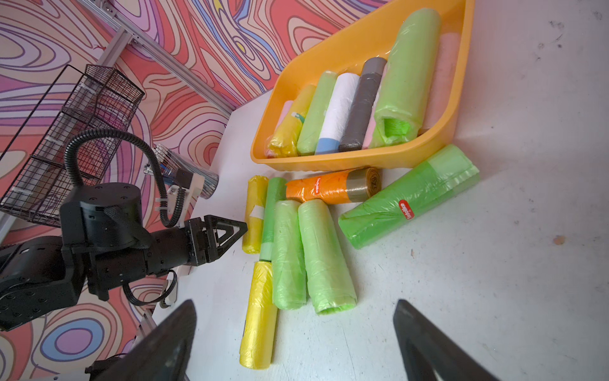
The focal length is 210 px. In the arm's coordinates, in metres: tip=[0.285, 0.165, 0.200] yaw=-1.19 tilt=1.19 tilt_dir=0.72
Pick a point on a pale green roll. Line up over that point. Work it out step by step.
Pale green roll: at (314, 122)
Going straight down, the gripper lands at: (415, 335)
Error right in the image ~ -0.066 m
Error up in the image ~ 0.302 m
Image right, in the arm's axes = (cos(yaw), sin(yaw)) = (cos(-1.19), sin(-1.19)) = (0.372, -0.928)
Image up, in the arm's axes = (-sin(yaw), cos(yaw)) = (0.928, 0.372)
Move = error right * image right + error up * image up = -0.066 * (0.372, -0.928) + 0.302 * (0.928, 0.372) = (0.256, 0.174) m
New position = tip + move = (0.285, 0.165) + (0.256, 0.174) = (0.541, 0.339) m
Length of the move = sqrt(0.256**2 + 0.174**2) = 0.310 m
Already lined up (within 0.02 m)? 0.310 >= 0.02, so no
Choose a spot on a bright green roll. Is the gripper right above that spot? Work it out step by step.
Bright green roll: at (445, 175)
Going straight down, the gripper lands at: (415, 335)
Error right in the image ~ 0.078 m
Error up in the image ~ 0.124 m
Image right, in the arm's axes = (cos(yaw), sin(yaw)) = (cos(-1.19), sin(-1.19)) = (0.372, -0.928)
Image up, in the arm's axes = (-sin(yaw), cos(yaw)) = (0.928, 0.372)
Move = error right * image right + error up * image up = 0.078 * (0.372, -0.928) + 0.124 * (0.928, 0.372) = (0.144, -0.026) m
New position = tip + move = (0.285, 0.165) + (0.144, -0.026) = (0.429, 0.139) m
Length of the move = sqrt(0.144**2 + (-0.026)**2) = 0.146 m
Lined up (within 0.02 m)? 0.146 >= 0.02, so no
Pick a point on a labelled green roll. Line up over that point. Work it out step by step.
Labelled green roll: at (288, 254)
Going straight down, the gripper lands at: (415, 335)
Error right in the image ~ -0.130 m
Error up in the image ~ 0.092 m
Image right, in the arm's axes = (cos(yaw), sin(yaw)) = (cos(-1.19), sin(-1.19)) = (0.372, -0.928)
Image up, in the arm's axes = (-sin(yaw), cos(yaw)) = (0.928, 0.372)
Move = error right * image right + error up * image up = -0.130 * (0.372, -0.928) + 0.092 * (0.928, 0.372) = (0.037, 0.155) m
New position = tip + move = (0.285, 0.165) + (0.037, 0.155) = (0.322, 0.320) m
Length of the move = sqrt(0.037**2 + 0.155**2) = 0.159 m
Already lined up (within 0.02 m)? 0.159 >= 0.02, so no
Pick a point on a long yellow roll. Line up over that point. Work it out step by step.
Long yellow roll: at (261, 318)
Going straight down, the gripper lands at: (415, 335)
Error right in the image ~ -0.197 m
Error up in the image ~ 0.023 m
Image right, in the arm's axes = (cos(yaw), sin(yaw)) = (cos(-1.19), sin(-1.19)) = (0.372, -0.928)
Image up, in the arm's axes = (-sin(yaw), cos(yaw)) = (0.928, 0.372)
Move = error right * image right + error up * image up = -0.197 * (0.372, -0.928) + 0.023 * (0.928, 0.372) = (-0.052, 0.191) m
New position = tip + move = (0.285, 0.165) + (-0.052, 0.191) = (0.233, 0.356) m
Length of the move = sqrt((-0.052)**2 + 0.191**2) = 0.198 m
Already lined up (within 0.02 m)? 0.198 >= 0.02, so no
